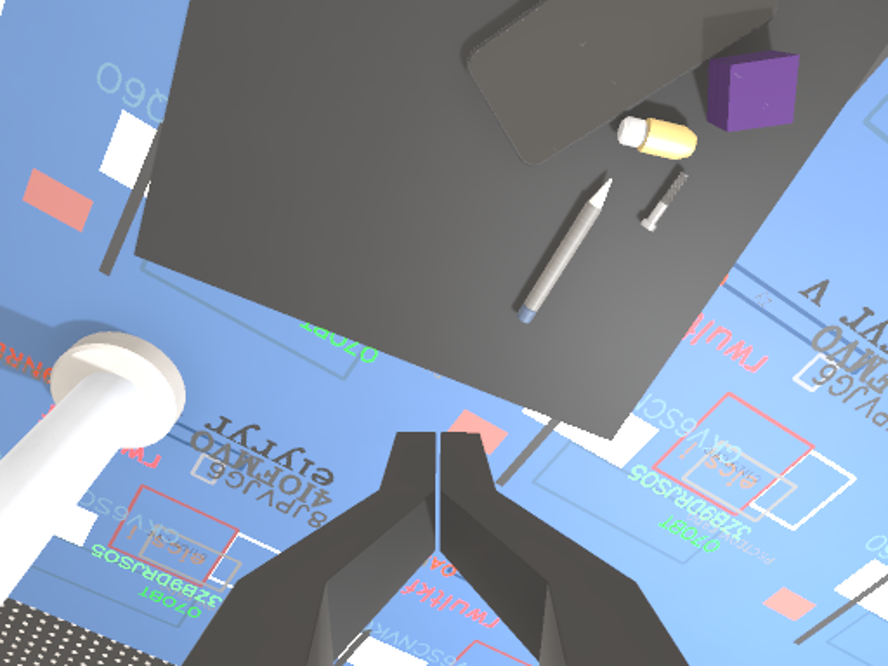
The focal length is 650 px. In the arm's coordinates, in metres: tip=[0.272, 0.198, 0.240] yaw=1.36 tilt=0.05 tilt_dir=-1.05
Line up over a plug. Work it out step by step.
Plug: pixel (658, 137)
Going straight down, the gripper lands at: (458, 155)
Offset right in the image ≈ 0.113 m
Offset up in the image ≈ 0.016 m
Image right, in the arm's axes = (cos(yaw), sin(yaw)) = (cos(1.36), sin(1.36)) = (0.209, 0.978)
Image up, in the arm's axes = (-sin(yaw), cos(yaw)) = (-0.978, 0.209)
Move = offset right · image right + offset up · image up = 0.113 · (0.209, 0.978) + 0.016 · (-0.978, 0.209) = (0.008, 0.114) m
Target = tip + move = (0.272, 0.198) + (0.008, 0.114) = (0.280, 0.312) m
Length of the move = √(0.008² + 0.114²) = 0.114 m
Already lined up (within 0.02 m)? 0.114 ≥ 0.02, so no
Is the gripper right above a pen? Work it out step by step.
Pen: pixel (562, 254)
Going straight down, the gripper lands at: (458, 155)
Offset right in the image ≈ 0.068 m
Offset up in the image ≈ -0.058 m
Image right, in the arm's axes = (cos(yaw), sin(yaw)) = (cos(1.36), sin(1.36)) = (0.209, 0.978)
Image up, in the arm's axes = (-sin(yaw), cos(yaw)) = (-0.978, 0.209)
Move = offset right · image right + offset up · image up = 0.068 · (0.209, 0.978) + (-0.058) · (-0.978, 0.209) = (0.071, 0.054) m
Target = tip + move = (0.272, 0.198) + (0.071, 0.054) = (0.343, 0.252) m
Length of the move = √(0.071² + 0.054²) = 0.089 m
Lined up (within 0.02 m)? 0.089 ≥ 0.02, so no
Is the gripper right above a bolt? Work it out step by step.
Bolt: pixel (663, 203)
Going straight down, the gripper lands at: (458, 155)
Offset right in the image ≈ 0.126 m
Offset up in the image ≈ -0.025 m
Image right, in the arm's axes = (cos(yaw), sin(yaw)) = (cos(1.36), sin(1.36)) = (0.209, 0.978)
Image up, in the arm's axes = (-sin(yaw), cos(yaw)) = (-0.978, 0.209)
Move = offset right · image right + offset up · image up = 0.126 · (0.209, 0.978) + (-0.025) · (-0.978, 0.209) = (0.051, 0.118) m
Target = tip + move = (0.272, 0.198) + (0.051, 0.118) = (0.323, 0.316) m
Length of the move = √(0.051² + 0.118²) = 0.129 m
Lined up (within 0.02 m)? 0.129 ≥ 0.02, so no
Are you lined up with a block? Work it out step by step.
Block: pixel (751, 91)
Going straight down, the gripper lands at: (458, 155)
Offset right in the image ≈ 0.154 m
Offset up in the image ≈ 0.043 m
Image right, in the arm's axes = (cos(yaw), sin(yaw)) = (cos(1.36), sin(1.36)) = (0.209, 0.978)
Image up, in the arm's axes = (-sin(yaw), cos(yaw)) = (-0.978, 0.209)
Move = offset right · image right + offset up · image up = 0.154 · (0.209, 0.978) + 0.043 · (-0.978, 0.209) = (-0.010, 0.160) m
Target = tip + move = (0.272, 0.198) + (-0.010, 0.160) = (0.262, 0.358) m
Length of the move = √((-0.010)² + 0.160²) = 0.160 m
Lined up (within 0.02 m)? 0.160 ≥ 0.02, so no
